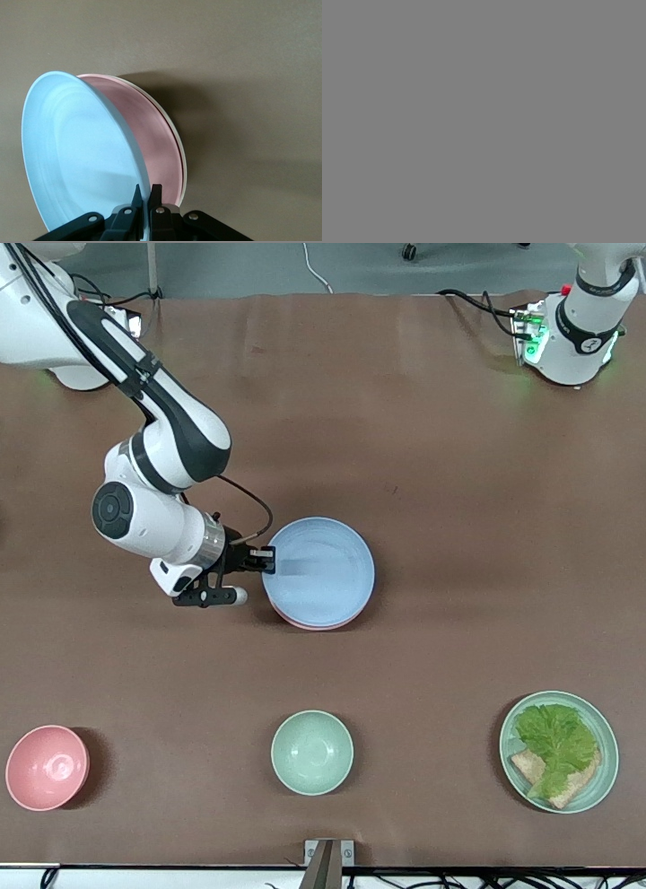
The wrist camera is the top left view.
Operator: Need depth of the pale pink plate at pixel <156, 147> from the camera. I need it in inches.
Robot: 7.8 in
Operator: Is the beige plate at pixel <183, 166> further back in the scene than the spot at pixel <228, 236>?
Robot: yes
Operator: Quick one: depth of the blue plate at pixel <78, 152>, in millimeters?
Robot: 211 mm
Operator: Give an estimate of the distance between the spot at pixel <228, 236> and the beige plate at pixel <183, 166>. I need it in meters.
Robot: 0.109 m
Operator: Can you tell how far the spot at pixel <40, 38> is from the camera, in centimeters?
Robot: 26.5 cm
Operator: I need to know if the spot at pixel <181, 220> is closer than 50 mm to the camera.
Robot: no
